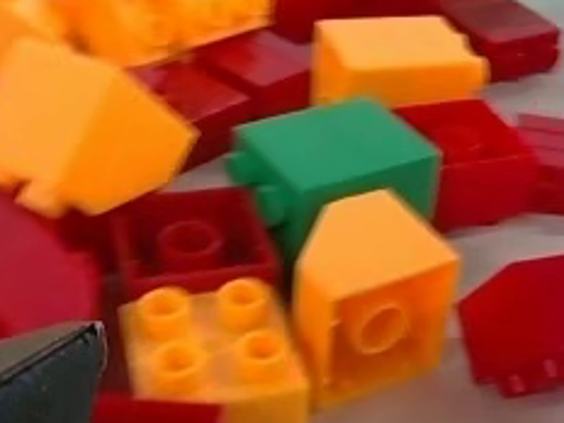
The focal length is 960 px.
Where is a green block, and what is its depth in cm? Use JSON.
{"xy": [305, 159], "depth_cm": 20.6}
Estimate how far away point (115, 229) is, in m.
0.193
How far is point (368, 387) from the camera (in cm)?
19.8
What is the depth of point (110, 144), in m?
0.192
